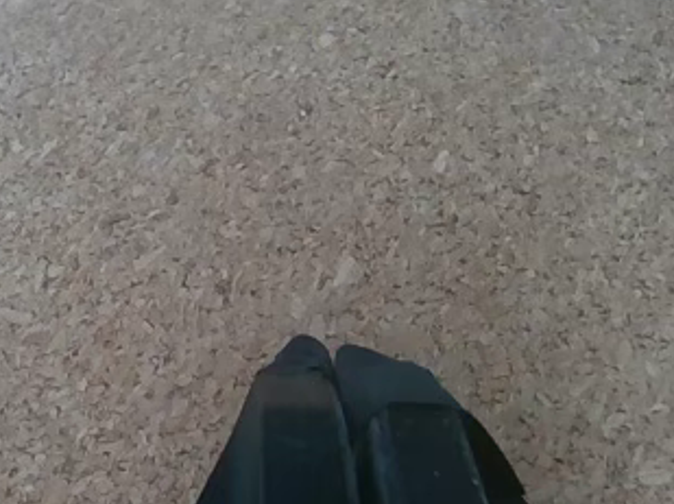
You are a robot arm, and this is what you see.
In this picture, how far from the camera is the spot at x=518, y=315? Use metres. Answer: The camera is 0.115 m from the spot at x=518, y=315.
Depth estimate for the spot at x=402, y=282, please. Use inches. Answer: Looks like 4.7 in.
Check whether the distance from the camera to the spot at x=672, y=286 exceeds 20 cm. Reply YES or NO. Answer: NO
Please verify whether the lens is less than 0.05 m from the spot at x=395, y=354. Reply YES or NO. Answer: NO
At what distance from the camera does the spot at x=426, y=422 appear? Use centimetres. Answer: Approximately 8.0 cm.
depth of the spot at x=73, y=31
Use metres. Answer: Roughly 0.161 m.
